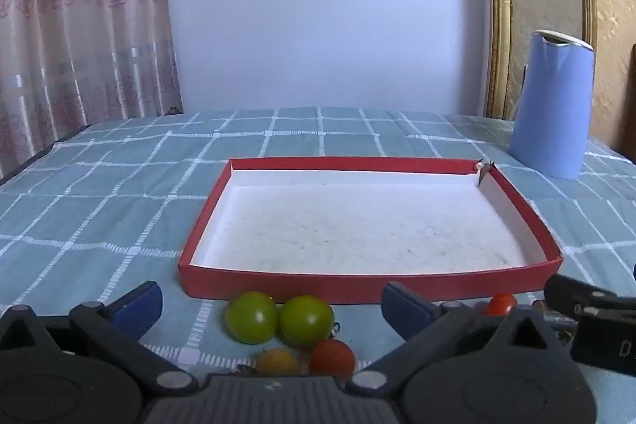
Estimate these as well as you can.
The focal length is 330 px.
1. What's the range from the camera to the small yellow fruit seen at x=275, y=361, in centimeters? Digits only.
16.9
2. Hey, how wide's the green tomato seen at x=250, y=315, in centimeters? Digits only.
3.4
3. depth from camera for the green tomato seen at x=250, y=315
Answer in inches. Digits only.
7.7
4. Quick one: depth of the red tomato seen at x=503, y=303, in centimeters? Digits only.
18.7
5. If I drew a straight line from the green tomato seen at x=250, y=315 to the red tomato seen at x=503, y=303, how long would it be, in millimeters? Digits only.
177
